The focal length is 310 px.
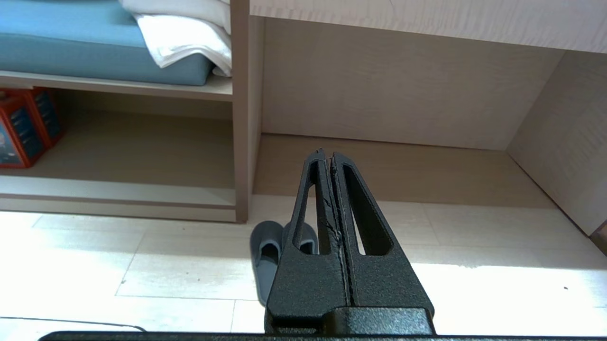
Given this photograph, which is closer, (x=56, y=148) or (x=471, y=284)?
(x=471, y=284)

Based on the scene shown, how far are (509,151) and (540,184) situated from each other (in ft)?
0.78

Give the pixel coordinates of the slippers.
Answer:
(272, 248)

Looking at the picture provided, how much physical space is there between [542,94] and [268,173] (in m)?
1.18

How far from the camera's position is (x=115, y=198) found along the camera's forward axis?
0.87 m

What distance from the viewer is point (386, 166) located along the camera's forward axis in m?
1.26

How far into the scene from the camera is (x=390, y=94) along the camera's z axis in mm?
1267

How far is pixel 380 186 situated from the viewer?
115.5 centimetres

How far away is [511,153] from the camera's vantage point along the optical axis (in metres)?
1.42

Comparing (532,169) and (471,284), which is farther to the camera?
(532,169)

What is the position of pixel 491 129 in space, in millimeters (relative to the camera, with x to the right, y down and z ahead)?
(854, -187, 1380)

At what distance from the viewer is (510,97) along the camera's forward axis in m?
1.29

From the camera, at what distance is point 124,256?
2.681 ft

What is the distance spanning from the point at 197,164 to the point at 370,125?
75.4 centimetres

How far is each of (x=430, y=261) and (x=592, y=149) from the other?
0.73 meters

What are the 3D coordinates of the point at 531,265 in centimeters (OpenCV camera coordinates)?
(70.5, 29.6, 93.2)

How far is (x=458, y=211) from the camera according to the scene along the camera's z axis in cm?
109.4

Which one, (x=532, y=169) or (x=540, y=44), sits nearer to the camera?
(x=540, y=44)
